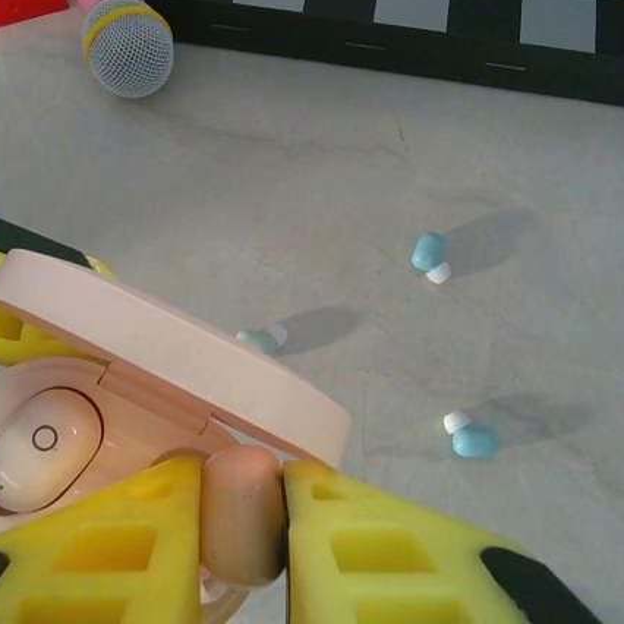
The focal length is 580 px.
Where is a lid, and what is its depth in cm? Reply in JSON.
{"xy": [167, 353], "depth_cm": 7.1}
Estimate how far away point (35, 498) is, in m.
0.092
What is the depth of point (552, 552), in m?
0.271
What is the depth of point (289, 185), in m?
0.333
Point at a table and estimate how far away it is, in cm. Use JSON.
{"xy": [592, 214], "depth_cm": 32.2}
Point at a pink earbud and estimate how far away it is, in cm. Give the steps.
Pixel: (242, 525)
Opposite edges: (243, 446), (243, 586)
Size in the image = 586 - 446 = 140 px
Real size ≈ 1.9 cm
Distance from the camera = focal length · real size / size in the image = 580 · 1.9 / 140 = 7.9 cm
